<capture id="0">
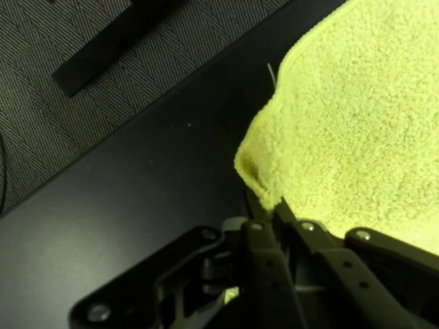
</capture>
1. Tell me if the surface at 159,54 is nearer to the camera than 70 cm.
No
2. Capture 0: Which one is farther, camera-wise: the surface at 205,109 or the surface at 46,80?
The surface at 46,80
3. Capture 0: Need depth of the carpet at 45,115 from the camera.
95.9 cm
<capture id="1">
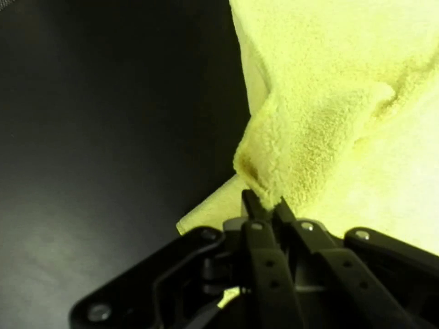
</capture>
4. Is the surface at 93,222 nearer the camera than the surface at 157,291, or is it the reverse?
The surface at 157,291
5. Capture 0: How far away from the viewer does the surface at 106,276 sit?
20.3 cm
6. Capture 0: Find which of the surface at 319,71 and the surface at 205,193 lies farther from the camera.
The surface at 205,193
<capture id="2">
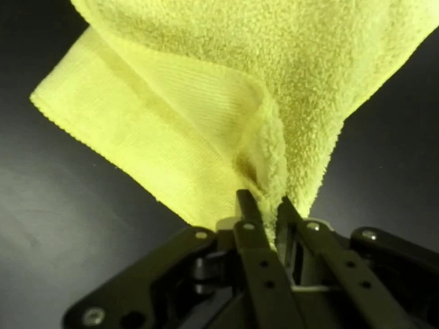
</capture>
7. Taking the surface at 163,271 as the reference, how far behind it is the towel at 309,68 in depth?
5.5 cm
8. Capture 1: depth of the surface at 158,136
27.5 cm
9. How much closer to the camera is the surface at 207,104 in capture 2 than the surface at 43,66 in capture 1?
10.5 cm
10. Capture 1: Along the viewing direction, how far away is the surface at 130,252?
28.8 cm
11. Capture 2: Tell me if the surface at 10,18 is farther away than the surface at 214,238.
Yes
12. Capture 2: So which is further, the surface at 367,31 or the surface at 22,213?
The surface at 22,213
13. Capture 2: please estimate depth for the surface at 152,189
17.5 cm
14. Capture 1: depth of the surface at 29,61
25.9 cm
